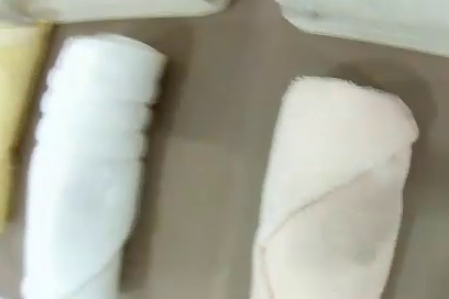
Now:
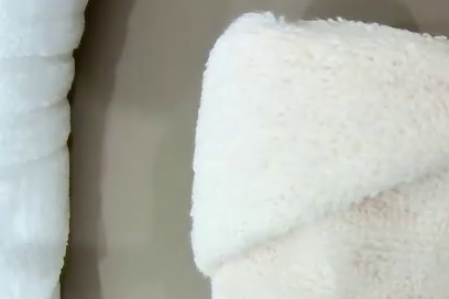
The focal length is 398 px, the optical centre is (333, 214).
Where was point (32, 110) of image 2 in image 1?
[128, 130]
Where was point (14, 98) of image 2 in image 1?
[120, 121]
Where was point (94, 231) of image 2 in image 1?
[152, 214]
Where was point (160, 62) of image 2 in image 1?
[202, 111]
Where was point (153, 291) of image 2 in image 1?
[187, 253]
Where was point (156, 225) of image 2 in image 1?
[194, 207]
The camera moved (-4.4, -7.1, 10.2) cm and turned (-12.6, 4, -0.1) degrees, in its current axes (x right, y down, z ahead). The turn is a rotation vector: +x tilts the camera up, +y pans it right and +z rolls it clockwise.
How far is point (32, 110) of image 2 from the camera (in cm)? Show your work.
Match in image 1: (128, 130)
Lens distortion: too large to triangulate
Estimated depth: about 11.9 cm
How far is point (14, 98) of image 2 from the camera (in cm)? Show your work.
Match in image 1: (120, 121)
Lens distortion: too large to triangulate
Estimated depth: about 10.8 cm
